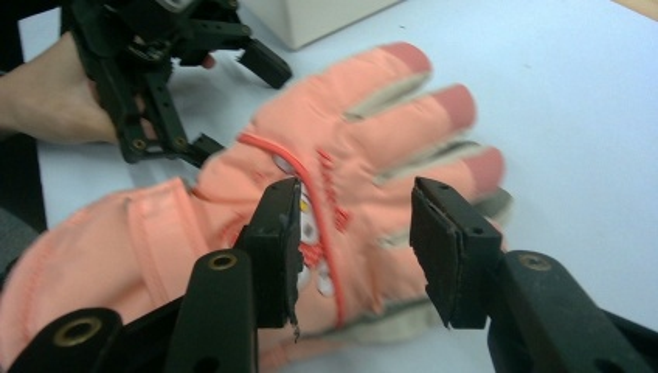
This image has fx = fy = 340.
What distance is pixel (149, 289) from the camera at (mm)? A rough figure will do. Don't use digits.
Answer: One hundred fourteen millimetres.
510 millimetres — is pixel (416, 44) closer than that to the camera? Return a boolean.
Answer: True
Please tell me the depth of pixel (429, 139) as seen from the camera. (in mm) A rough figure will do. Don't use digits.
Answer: One hundred fifty millimetres.
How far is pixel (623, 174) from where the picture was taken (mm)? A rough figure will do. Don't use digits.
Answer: Two hundred eighteen millimetres.
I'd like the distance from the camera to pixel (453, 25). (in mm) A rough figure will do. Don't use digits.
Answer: Three hundred eleven millimetres.
